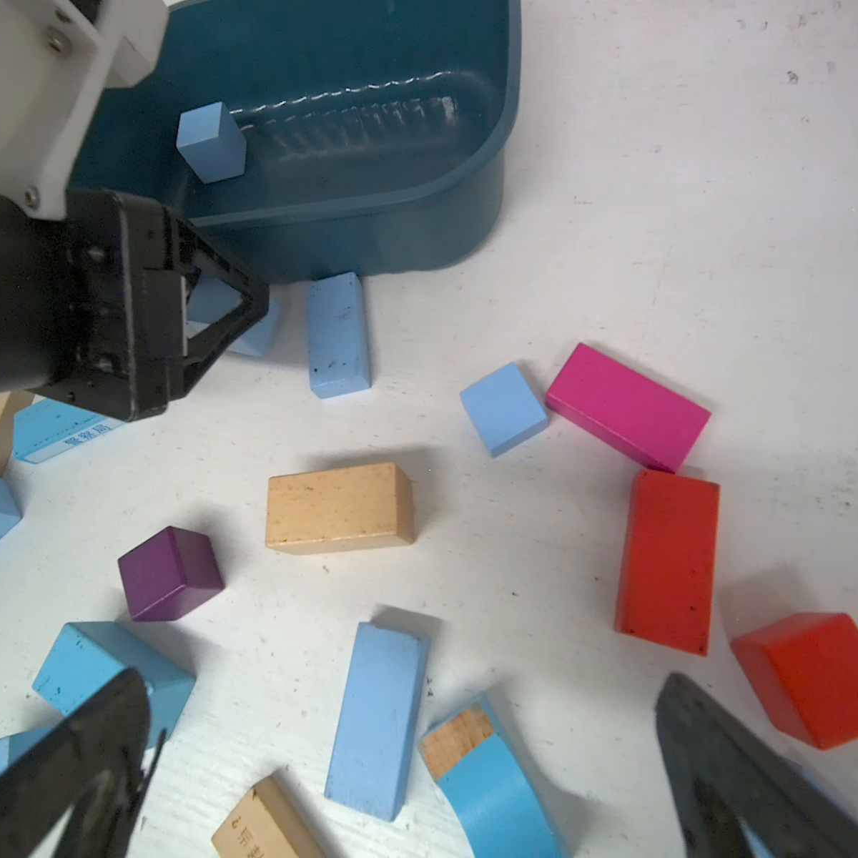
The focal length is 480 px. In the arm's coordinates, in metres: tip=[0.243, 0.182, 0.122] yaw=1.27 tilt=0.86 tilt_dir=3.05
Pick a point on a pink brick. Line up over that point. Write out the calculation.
Pink brick: pixel (627, 407)
Going straight down, the gripper lands at: (473, 664)
Gap right in the picture ~ 0.071 m
Gap up in the picture ~ 0.095 m
Picture right, in the arm's axes = (cos(yaw), sin(yaw)) = (cos(1.27), sin(1.27)) = (0.296, 0.955)
Picture up, in the arm's axes = (-sin(yaw), cos(yaw)) = (-0.955, 0.296)
Move = gap right * picture right + gap up * picture up = 0.071 * (0.296, 0.955) + 0.095 * (-0.955, 0.296) = (-0.070, 0.096) m
Target = tip + move = (0.243, 0.182) + (-0.070, 0.096) = (0.173, 0.278) m
Length of the move = sqrt((-0.070)**2 + 0.096**2) = 0.119 m
Already lined up (within 0.02 m)? 0.119 >= 0.02, so no
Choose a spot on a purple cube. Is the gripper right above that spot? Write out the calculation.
Purple cube: pixel (169, 573)
Going straight down, the gripper lands at: (473, 664)
Gap right in the picture ~ -0.130 m
Gap up in the picture ~ 0.033 m
Picture right, in the arm's axes = (cos(yaw), sin(yaw)) = (cos(1.27), sin(1.27)) = (0.296, 0.955)
Picture up, in the arm's axes = (-sin(yaw), cos(yaw)) = (-0.955, 0.296)
Move = gap right * picture right + gap up * picture up = -0.130 * (0.296, 0.955) + 0.033 * (-0.955, 0.296) = (-0.070, -0.114) m
Target = tip + move = (0.243, 0.182) + (-0.070, -0.114) = (0.173, 0.068) m
Length of the move = sqrt((-0.070)**2 + (-0.114)**2) = 0.134 m
Lined up (within 0.02 m)? 0.134 >= 0.02, so no
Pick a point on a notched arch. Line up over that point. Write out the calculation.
Notched arch: pixel (495, 796)
Going straight down, the gripper lands at: (473, 664)
Gap right in the picture ~ 0.008 m
Gap up in the picture ~ -0.038 m
Picture right, in the arm's axes = (cos(yaw), sin(yaw)) = (cos(1.27), sin(1.27)) = (0.296, 0.955)
Picture up, in the arm's axes = (-sin(yaw), cos(yaw)) = (-0.955, 0.296)
Move = gap right * picture right + gap up * picture up = 0.008 * (0.296, 0.955) + (-0.038) * (-0.955, 0.296) = (0.039, -0.004) m
Target = tip + move = (0.243, 0.182) + (0.039, -0.004) = (0.282, 0.178) m
Length of the move = sqrt(0.039**2 + (-0.004)**2) = 0.039 m
Already lined up (within 0.02 m)? 0.039 >= 0.02, so no
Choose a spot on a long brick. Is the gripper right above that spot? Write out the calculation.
Long brick: pixel (377, 721)
Going straight down, the gripper lands at: (473, 664)
Gap right in the picture ~ -0.037 m
Gap up in the picture ~ -0.019 m
Picture right, in the arm's axes = (cos(yaw), sin(yaw)) = (cos(1.27), sin(1.27)) = (0.296, 0.955)
Picture up, in the arm's axes = (-sin(yaw), cos(yaw)) = (-0.955, 0.296)
Move = gap right * picture right + gap up * picture up = -0.037 * (0.296, 0.955) + (-0.019) * (-0.955, 0.296) = (0.007, -0.041) m
Target = tip + move = (0.243, 0.182) + (0.007, -0.041) = (0.250, 0.141) m
Length of the move = sqrt(0.007**2 + (-0.041)**2) = 0.042 m
Lined up (within 0.02 m)? 0.042 >= 0.02, so no
